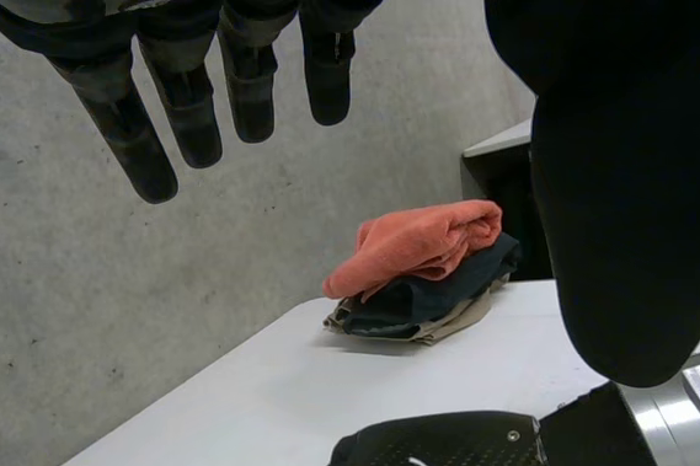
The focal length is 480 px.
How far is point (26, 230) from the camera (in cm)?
63.5
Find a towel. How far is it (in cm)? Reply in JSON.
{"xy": [422, 242], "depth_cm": 58.2}
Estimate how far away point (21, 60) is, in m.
0.639
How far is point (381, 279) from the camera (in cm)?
63.5
